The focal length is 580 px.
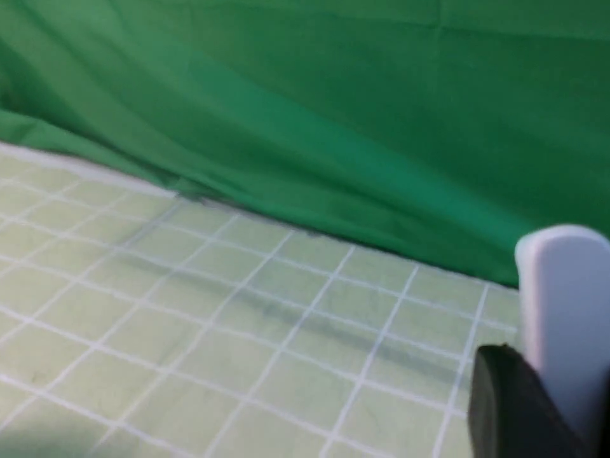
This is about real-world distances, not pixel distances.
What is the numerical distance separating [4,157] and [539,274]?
52.2cm

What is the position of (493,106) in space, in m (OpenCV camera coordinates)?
(0.116, -0.075, 0.351)

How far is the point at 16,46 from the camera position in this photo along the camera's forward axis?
0.520m

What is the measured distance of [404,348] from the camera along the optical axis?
0.330 meters

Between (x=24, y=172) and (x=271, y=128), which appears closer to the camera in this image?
(x=271, y=128)

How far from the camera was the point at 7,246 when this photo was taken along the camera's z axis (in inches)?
16.01

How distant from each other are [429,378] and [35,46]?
0.427m

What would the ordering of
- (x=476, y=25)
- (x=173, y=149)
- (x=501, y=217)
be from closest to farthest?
(x=476, y=25) < (x=501, y=217) < (x=173, y=149)

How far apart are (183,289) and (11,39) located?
30.7 cm

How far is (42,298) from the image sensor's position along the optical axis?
361 millimetres

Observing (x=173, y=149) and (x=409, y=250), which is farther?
(x=173, y=149)

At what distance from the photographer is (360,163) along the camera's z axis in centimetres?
40.6

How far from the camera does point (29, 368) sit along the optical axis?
12.28 inches

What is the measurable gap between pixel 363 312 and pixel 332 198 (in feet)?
0.333

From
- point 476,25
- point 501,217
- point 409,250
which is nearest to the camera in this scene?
point 476,25

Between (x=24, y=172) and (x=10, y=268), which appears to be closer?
(x=10, y=268)

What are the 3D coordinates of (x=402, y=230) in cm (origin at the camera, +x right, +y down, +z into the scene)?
(6.9, 0.1, 40.3)

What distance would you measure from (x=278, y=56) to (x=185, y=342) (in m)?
0.205

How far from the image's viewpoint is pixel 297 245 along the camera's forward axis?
41.6 cm

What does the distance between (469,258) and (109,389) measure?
0.237m

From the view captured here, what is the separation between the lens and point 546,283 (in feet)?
0.327

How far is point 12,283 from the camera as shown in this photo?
14.65 inches

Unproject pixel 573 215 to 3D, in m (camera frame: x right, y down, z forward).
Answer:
(0.168, -0.009, 0.353)
